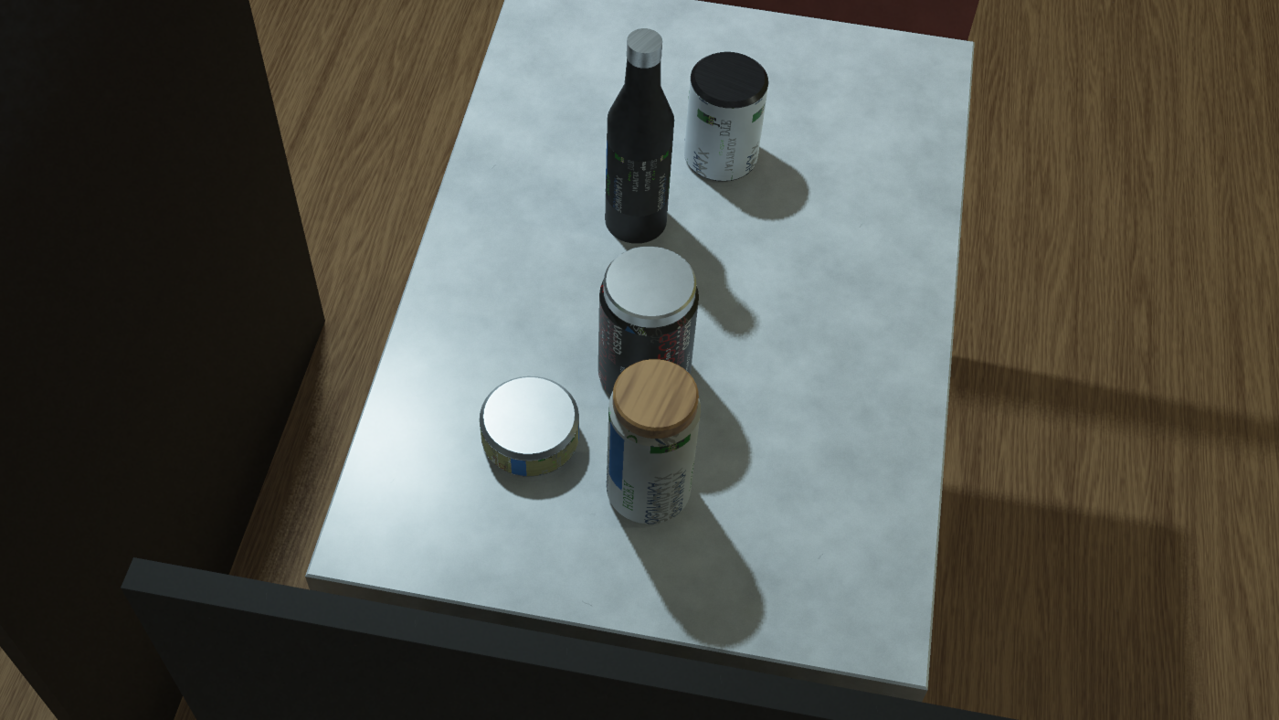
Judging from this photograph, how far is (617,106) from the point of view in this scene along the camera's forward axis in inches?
50.70

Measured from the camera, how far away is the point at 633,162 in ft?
4.305

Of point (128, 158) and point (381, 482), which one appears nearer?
point (381, 482)

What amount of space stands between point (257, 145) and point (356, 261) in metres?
0.500

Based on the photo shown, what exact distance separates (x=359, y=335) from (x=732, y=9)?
910 mm

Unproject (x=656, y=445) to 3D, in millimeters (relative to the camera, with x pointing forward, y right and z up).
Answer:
(1125, 13, -65)

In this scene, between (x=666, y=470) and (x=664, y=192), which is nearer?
(x=666, y=470)

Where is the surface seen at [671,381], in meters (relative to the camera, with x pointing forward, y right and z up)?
(1.136, 0.024, -0.017)

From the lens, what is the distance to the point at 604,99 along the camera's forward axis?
1513mm

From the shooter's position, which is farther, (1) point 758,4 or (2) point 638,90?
(1) point 758,4

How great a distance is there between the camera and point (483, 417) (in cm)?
124.6

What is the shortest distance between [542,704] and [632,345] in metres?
0.404

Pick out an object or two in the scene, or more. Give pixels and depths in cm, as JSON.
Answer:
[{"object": "can", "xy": [529, 426], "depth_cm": 124.3}]

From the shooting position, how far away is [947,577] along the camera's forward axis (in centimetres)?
205.1

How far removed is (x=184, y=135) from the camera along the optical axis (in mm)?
1620

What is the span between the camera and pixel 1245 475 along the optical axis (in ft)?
7.097

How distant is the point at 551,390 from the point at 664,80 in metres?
0.427

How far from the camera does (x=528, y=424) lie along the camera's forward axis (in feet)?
4.080
